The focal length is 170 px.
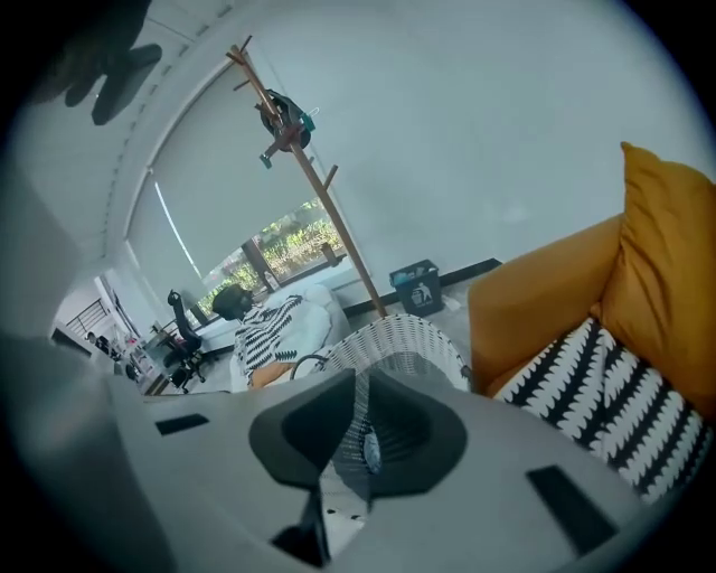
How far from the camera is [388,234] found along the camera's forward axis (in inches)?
39.83

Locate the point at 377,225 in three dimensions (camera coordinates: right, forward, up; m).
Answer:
(0.102, 0.997, 0.369)

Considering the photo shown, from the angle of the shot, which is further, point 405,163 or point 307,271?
point 307,271

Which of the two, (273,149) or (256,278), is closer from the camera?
(273,149)

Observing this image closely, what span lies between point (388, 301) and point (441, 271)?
1.354 ft

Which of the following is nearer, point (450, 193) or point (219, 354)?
point (450, 193)

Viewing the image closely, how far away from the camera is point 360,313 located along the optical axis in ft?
4.12

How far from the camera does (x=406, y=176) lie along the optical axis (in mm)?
845

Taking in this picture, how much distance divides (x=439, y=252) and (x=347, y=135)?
89.3cm

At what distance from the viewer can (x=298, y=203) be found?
3.751ft

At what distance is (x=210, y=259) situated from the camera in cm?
142.5

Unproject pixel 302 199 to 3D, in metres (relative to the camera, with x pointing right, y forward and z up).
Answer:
(-0.428, 1.130, 0.633)

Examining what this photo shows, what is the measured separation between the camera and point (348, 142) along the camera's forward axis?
2.606 feet

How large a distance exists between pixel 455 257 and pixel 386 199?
0.58 m

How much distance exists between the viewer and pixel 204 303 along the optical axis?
5.942 ft

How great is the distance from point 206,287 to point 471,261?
2.76 metres

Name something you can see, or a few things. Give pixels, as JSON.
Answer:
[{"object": "basket", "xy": [402, 343]}]

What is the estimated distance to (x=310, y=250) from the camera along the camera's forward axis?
1.42m
